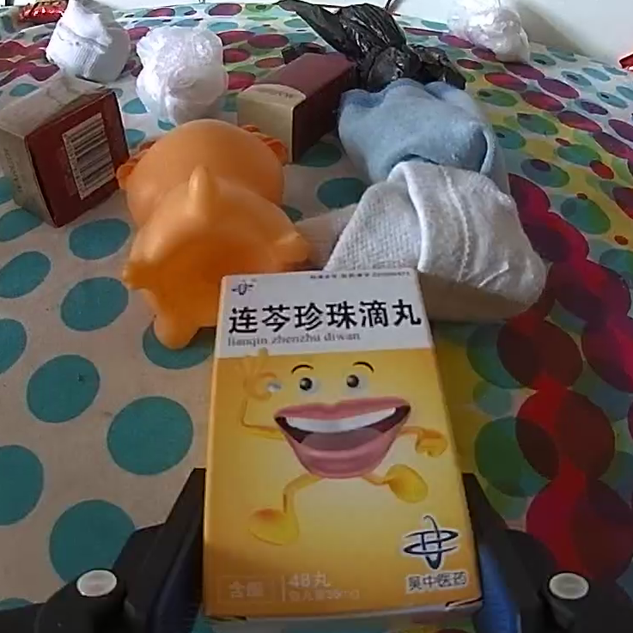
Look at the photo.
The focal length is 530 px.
true width of the yellow medicine box at (333,446) (meters) = 0.049
the orange toy pig at (204,214) to the beige sock at (445,240) straight line (meters) = 0.063
the blue sock at (419,128) z-depth (meters) = 0.162
the orange toy pig at (204,214)-the yellow medicine box at (333,446) closer to camera = yellow medicine box
measured depth of the red-brown carton at (58,154) (meters) = 0.174
estimated 3D distance, the red-brown carton at (58,154) to the black bag at (376,33) (meters) = 0.184
